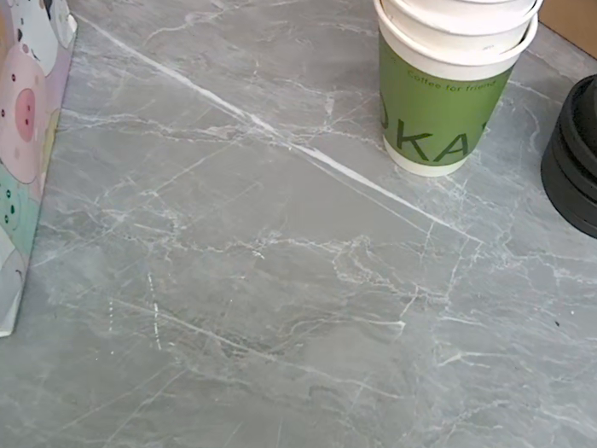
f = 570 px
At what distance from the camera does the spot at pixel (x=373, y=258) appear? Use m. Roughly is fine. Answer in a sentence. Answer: From where the picture was taken, the spot at pixel (x=373, y=258) is about 0.34 m away.
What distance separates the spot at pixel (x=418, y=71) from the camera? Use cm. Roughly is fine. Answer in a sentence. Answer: From where the picture was taken, the spot at pixel (x=418, y=71) is about 28 cm away.
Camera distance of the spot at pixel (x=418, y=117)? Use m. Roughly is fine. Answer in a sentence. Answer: In camera coordinates, the spot at pixel (x=418, y=117) has a depth of 0.32 m.
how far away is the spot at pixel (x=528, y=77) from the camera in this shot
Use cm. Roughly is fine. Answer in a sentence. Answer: From the lens, the spot at pixel (x=528, y=77) is about 40 cm away.
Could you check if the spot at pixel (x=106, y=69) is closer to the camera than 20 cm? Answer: No
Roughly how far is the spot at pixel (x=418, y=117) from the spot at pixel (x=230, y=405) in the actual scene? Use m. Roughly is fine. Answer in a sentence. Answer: A straight line from the spot at pixel (x=418, y=117) to the spot at pixel (x=230, y=405) would be 0.17 m long.
